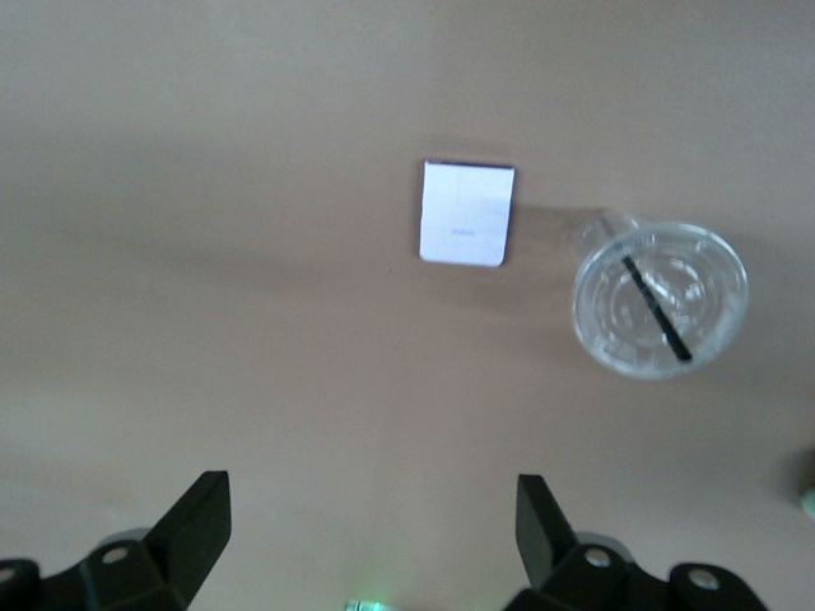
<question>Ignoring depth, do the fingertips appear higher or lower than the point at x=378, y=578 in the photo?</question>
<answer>Higher.</answer>
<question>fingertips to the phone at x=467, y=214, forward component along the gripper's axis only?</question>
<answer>~275 millimeters.</answer>
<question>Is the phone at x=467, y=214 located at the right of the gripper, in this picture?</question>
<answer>Yes.</answer>
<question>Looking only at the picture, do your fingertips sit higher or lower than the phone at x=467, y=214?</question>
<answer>Lower.</answer>
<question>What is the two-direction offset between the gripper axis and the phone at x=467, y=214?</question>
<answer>63 millimeters to the right; 109 millimeters up.</answer>
